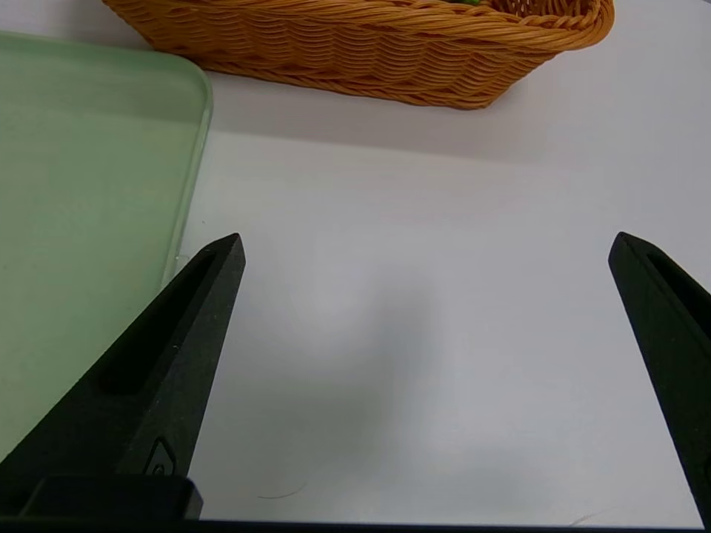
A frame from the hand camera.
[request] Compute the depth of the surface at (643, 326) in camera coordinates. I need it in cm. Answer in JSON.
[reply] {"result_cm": 10.8}
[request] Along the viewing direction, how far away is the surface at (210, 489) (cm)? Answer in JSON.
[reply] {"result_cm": 20.6}
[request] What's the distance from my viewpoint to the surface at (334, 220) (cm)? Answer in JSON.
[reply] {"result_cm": 27.6}
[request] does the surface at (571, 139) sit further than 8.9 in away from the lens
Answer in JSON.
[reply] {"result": true}
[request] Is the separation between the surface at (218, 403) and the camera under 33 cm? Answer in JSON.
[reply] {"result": true}
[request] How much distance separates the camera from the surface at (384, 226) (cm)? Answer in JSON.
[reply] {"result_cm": 27.7}
